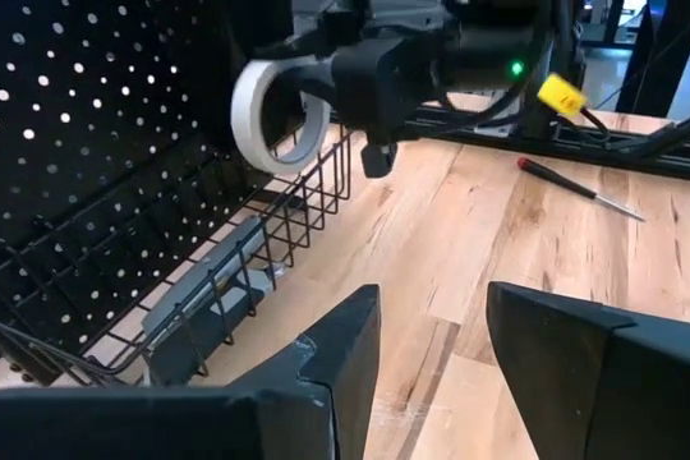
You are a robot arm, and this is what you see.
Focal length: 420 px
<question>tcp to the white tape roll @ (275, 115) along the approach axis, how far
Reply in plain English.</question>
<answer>Depth-wise, along the approach, the white tape roll @ (275, 115) lies in front of the fingers by 25.9 centimeters.</answer>
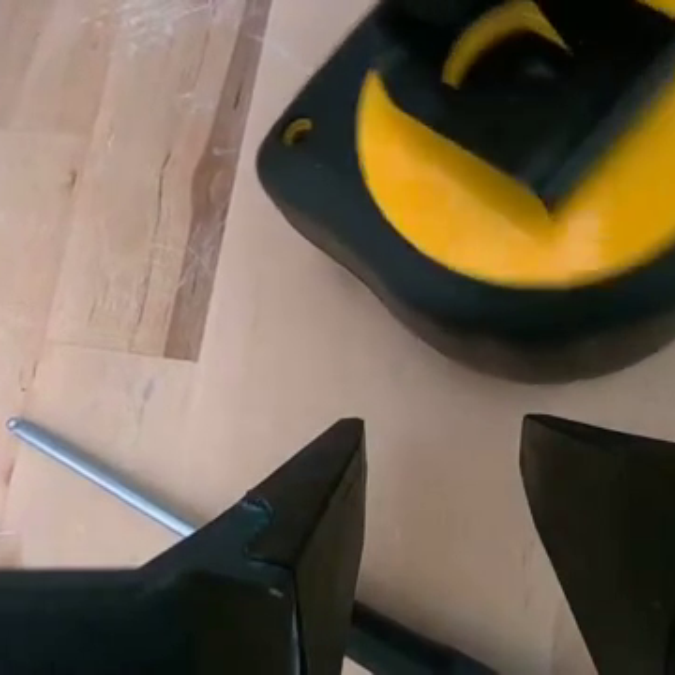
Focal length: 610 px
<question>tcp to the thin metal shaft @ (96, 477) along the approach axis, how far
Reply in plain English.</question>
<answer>Depth-wise, along the approach, the thin metal shaft @ (96, 477) lies in front of the fingers by 3.0 centimeters.</answer>
